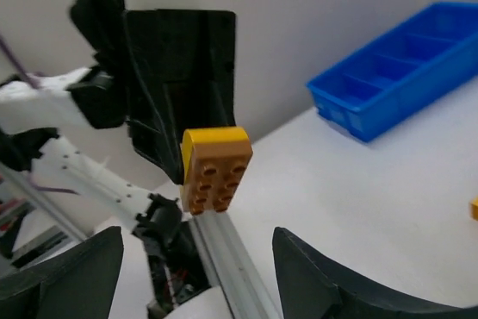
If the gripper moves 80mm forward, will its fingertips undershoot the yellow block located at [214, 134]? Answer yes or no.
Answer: No
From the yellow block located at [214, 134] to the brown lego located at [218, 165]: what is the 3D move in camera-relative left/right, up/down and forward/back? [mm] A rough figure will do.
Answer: 2mm to the right / 16mm down / 0mm forward
